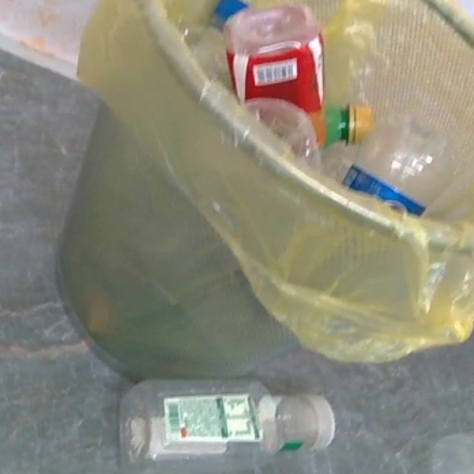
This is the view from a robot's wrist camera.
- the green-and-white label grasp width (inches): 1
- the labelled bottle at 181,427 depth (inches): 14
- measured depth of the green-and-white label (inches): 14
